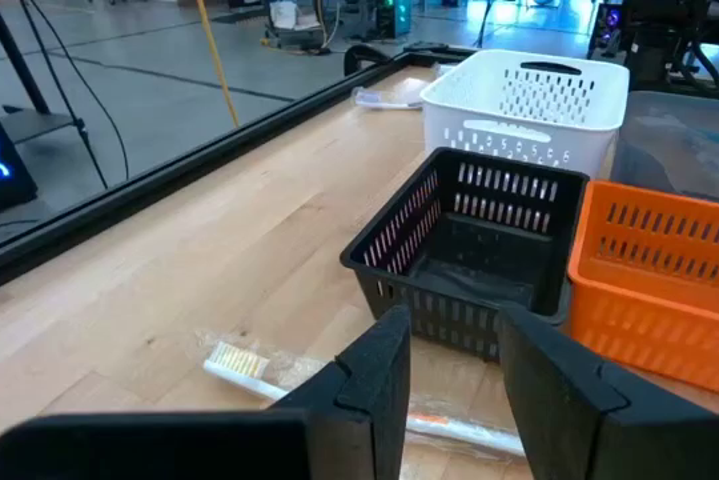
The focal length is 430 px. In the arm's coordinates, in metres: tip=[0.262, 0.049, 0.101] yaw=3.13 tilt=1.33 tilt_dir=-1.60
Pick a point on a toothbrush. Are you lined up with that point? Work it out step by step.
Toothbrush: at (236, 366)
Where the gripper would land if lowered straight down: below the image
Error right in the image: about -0.095 m
Error up in the image: about 0.066 m
Image right, in the arm's axes = (cos(yaw), sin(yaw)) = (cos(3.13), sin(3.13)) = (-1.000, 0.012)
Image up, in the arm's axes = (-sin(yaw), cos(yaw)) = (-0.012, -1.000)
Move = error right * image right + error up * image up = -0.095 * (-1.000, 0.012) + 0.066 * (-0.012, -1.000) = (0.094, -0.067) m
Goal = tip + move = (0.262, 0.049) + (0.094, -0.067) = (0.356, -0.018) m
Distance to move = sqrt(0.094^2 + (-0.067)^2) = 0.115 m
Lined up (within 0.02 m)? 0.115 >= 0.02, so no
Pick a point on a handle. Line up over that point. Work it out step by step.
Handle: at (534, 66)
Where the gripper would land if lowered straight down: below the image
Error right in the image: about 0.117 m
Error up in the image: about 0.385 m
Image right, in the arm's axes = (cos(yaw), sin(yaw)) = (cos(3.13), sin(3.13)) = (-1.000, 0.012)
Image up, in the arm's axes = (-sin(yaw), cos(yaw)) = (-0.012, -1.000)
Move = error right * image right + error up * image up = 0.117 * (-1.000, 0.012) + 0.385 * (-0.012, -1.000) = (-0.122, -0.384) m
Goal = tip + move = (0.262, 0.049) + (-0.122, -0.384) = (0.140, -0.335) m
Distance to move = sqrt((-0.122)^2 + (-0.384)^2) = 0.403 m
Already lined up (within 0.02 m)? 0.403 >= 0.02, so no
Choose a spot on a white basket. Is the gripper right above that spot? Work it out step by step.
White basket: at (525, 107)
Where the gripper would land if lowered straight down: below the image
Error right in the image: about 0.114 m
Error up in the image: about 0.380 m
Image right, in the arm's axes = (cos(yaw), sin(yaw)) = (cos(3.13), sin(3.13)) = (-1.000, 0.012)
Image up, in the arm's axes = (-sin(yaw), cos(yaw)) = (-0.012, -1.000)
Move = error right * image right + error up * image up = 0.114 * (-1.000, 0.012) + 0.380 * (-0.012, -1.000) = (-0.119, -0.379) m
Goal = tip + move = (0.262, 0.049) + (-0.119, -0.379) = (0.143, -0.330) m
Distance to move = sqrt((-0.119)^2 + (-0.379)^2) = 0.397 m
Lined up (within 0.02 m)? 0.397 >= 0.02, so no
